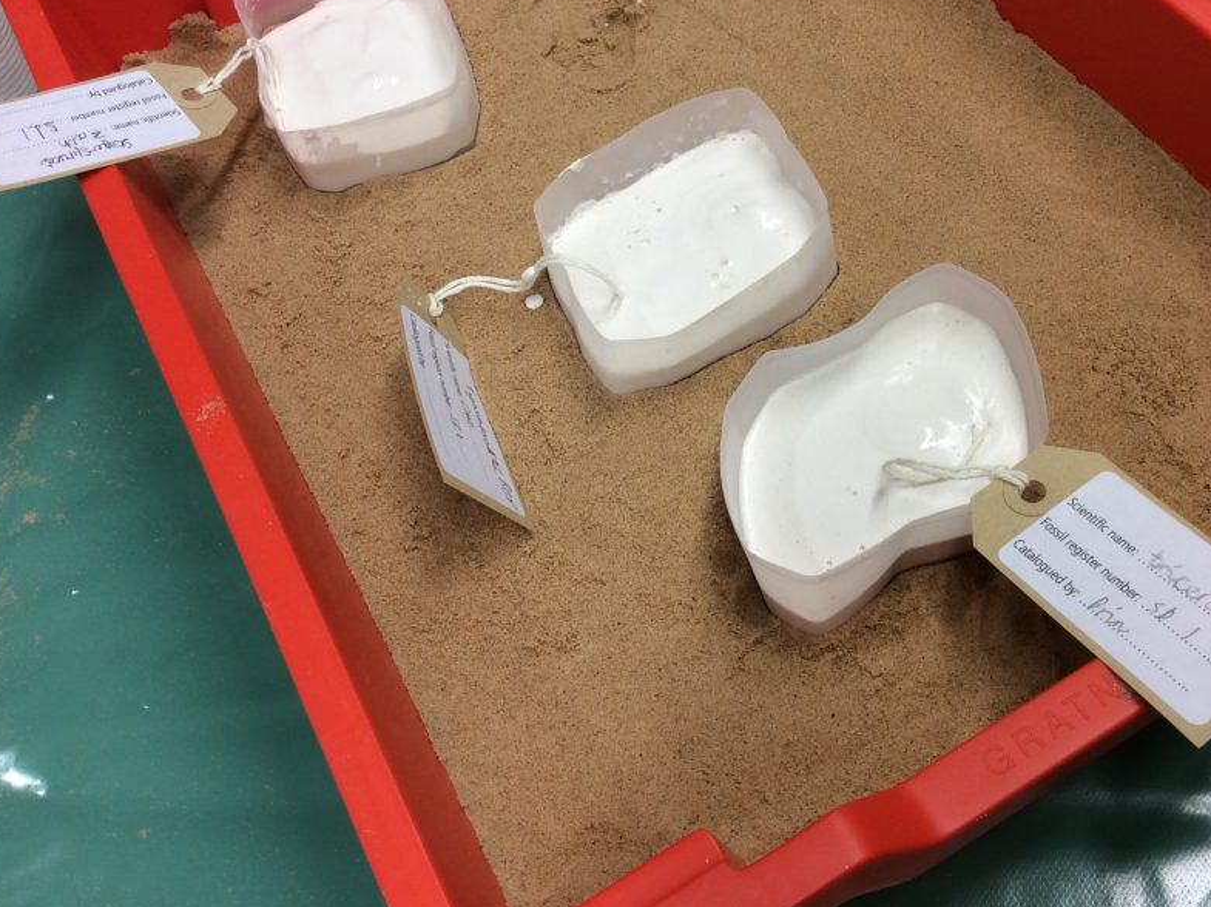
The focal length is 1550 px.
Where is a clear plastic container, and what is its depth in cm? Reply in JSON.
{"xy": [918, 534], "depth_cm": 39.8}
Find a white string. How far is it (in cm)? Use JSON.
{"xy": [519, 283], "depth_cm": 46.3}
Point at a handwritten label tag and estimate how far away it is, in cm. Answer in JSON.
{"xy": [1143, 590], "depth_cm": 35.8}
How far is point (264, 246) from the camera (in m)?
0.499
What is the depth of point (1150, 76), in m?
0.459
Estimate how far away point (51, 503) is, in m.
0.486
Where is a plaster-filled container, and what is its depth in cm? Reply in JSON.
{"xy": [869, 423], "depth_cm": 42.7}
